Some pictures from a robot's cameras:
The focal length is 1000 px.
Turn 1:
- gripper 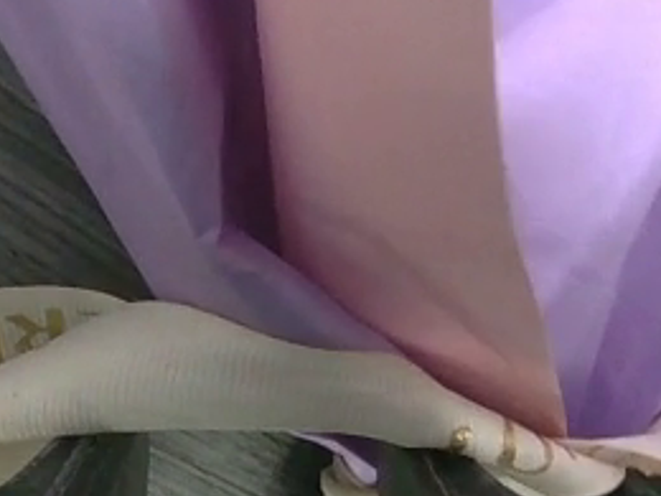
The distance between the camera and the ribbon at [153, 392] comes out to 12.5 cm.
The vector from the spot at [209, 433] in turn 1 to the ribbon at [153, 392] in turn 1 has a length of 3.9 cm.
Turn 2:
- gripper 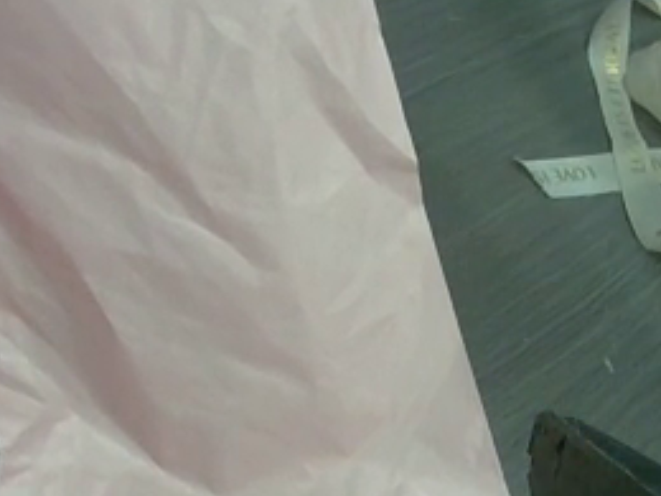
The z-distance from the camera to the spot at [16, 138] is 35.8 cm.
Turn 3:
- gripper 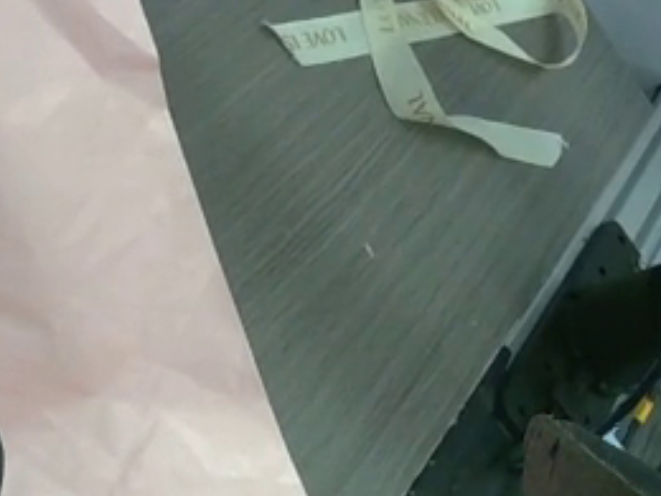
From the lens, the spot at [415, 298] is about 53.3 cm away.
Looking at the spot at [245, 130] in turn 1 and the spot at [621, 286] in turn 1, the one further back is the spot at [621, 286] in turn 1.
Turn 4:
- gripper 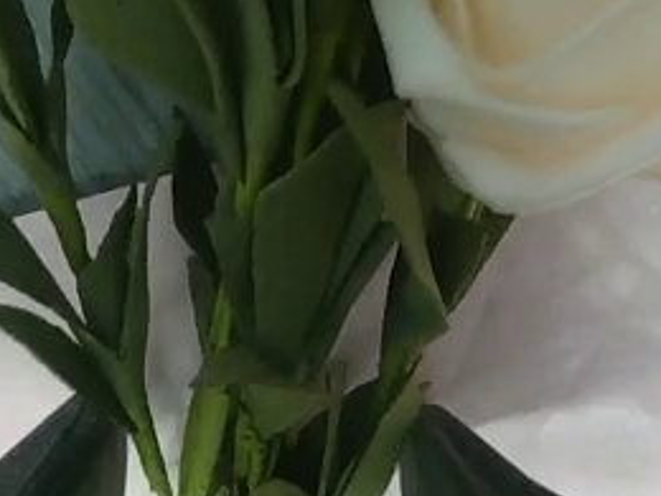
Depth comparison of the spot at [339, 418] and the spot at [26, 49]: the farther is the spot at [339, 418].
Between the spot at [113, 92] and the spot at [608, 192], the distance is 6.7 cm.
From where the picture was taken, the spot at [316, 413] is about 12.5 cm away.
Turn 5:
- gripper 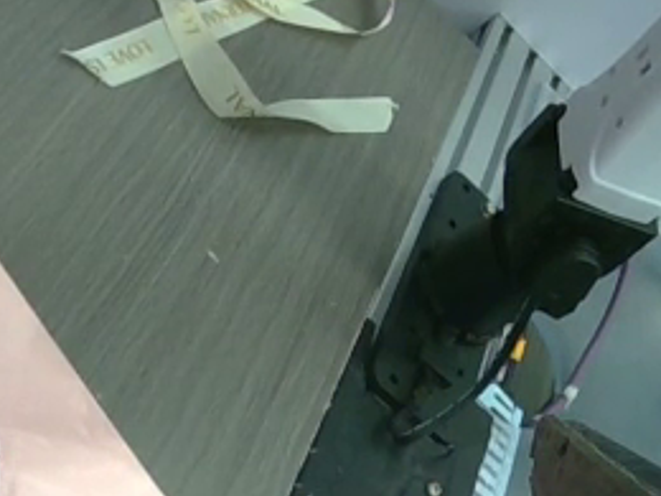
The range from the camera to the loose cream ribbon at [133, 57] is 54.9 cm.
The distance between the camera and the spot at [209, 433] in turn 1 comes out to 16.2 cm.
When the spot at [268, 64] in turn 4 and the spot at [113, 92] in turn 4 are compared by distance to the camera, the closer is the spot at [268, 64] in turn 4.
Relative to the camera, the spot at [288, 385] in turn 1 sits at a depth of 12.6 cm.
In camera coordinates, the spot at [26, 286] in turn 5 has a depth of 44.1 cm.
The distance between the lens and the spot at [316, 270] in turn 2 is 38.9 cm.
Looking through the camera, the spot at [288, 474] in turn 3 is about 39.2 cm away.
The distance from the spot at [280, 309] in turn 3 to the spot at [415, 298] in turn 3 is 9.3 cm.
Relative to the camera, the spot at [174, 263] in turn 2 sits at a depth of 37.6 cm.
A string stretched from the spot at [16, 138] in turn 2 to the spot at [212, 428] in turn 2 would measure 13.8 cm.
